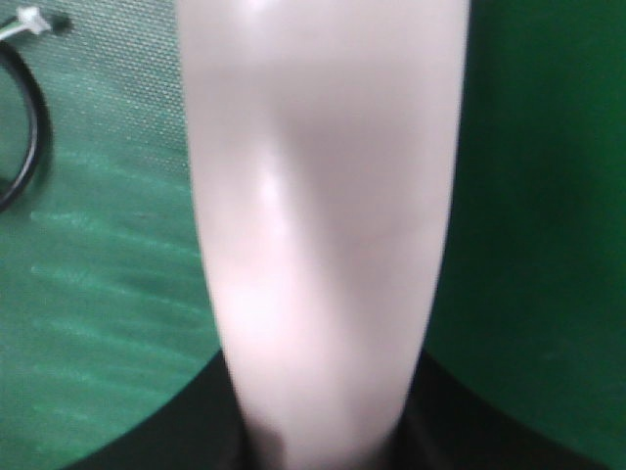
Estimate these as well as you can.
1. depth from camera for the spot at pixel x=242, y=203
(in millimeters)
Roughly 72 mm.
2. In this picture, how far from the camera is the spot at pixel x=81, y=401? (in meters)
0.185 m or so.
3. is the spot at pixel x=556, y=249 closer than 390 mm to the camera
yes
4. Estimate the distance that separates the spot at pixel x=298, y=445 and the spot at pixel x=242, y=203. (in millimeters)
Roughly 41 mm in a straight line.
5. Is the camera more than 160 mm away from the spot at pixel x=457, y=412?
no
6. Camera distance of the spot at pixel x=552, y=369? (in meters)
It's about 0.179 m away.
